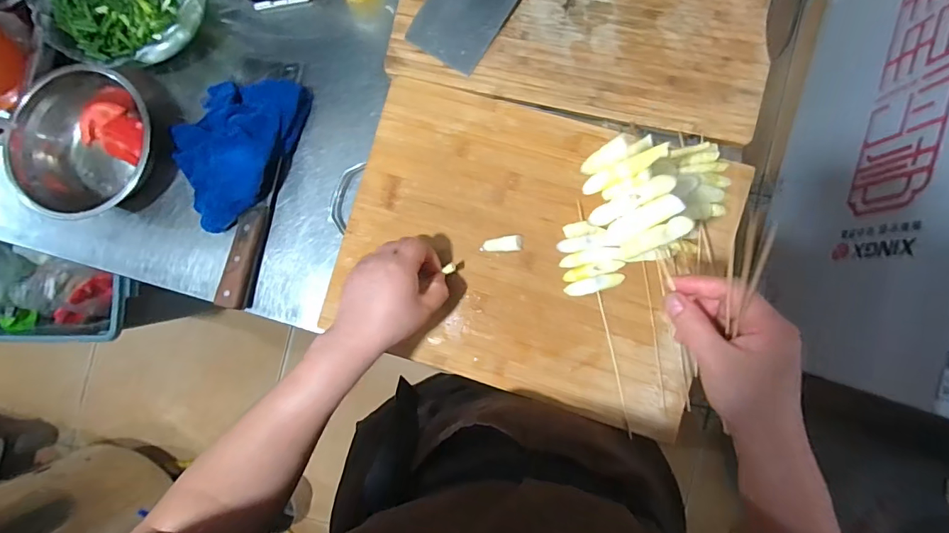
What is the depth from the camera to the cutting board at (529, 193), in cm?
47.3
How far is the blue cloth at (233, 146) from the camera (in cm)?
51.2
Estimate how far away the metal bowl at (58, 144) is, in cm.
50.8
